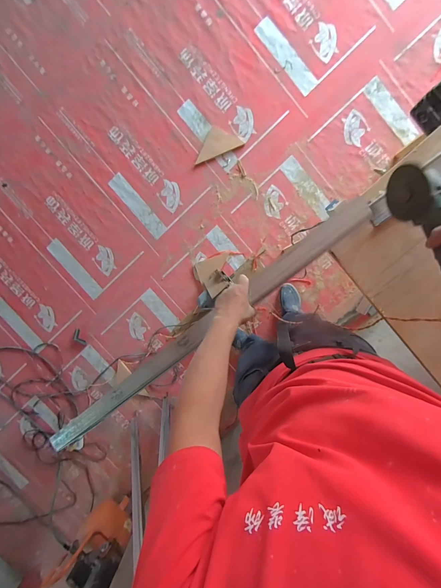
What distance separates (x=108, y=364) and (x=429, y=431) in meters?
1.723

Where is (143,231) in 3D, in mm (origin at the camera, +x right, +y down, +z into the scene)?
(-434, -341, 1542)

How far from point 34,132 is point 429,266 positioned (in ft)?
6.110

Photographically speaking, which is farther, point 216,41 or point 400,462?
point 216,41

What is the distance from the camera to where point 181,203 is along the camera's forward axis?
1511 mm

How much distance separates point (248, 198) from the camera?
1484 mm

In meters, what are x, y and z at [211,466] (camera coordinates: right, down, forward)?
(-0.011, 0.217, 0.311)

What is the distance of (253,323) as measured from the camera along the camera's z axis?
1.525 meters

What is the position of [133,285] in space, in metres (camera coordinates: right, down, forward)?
(-0.520, -0.039, 1.596)

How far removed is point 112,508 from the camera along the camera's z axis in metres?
1.454

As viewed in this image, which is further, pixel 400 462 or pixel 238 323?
pixel 238 323

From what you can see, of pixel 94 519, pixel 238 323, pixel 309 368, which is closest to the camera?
pixel 309 368

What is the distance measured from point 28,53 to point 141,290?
4.123 ft

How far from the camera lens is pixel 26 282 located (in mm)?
1641

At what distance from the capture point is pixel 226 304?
1.967 ft

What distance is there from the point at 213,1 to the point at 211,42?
0.587 feet

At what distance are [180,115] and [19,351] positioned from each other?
5.992 ft

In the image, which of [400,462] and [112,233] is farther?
[112,233]

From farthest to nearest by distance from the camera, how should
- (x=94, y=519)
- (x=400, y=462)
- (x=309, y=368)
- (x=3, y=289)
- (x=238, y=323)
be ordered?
(x=3, y=289)
(x=94, y=519)
(x=238, y=323)
(x=309, y=368)
(x=400, y=462)

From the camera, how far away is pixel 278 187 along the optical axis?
1468 mm

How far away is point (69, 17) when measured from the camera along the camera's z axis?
142.0 centimetres

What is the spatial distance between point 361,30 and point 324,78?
268mm

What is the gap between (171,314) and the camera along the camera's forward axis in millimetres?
1580
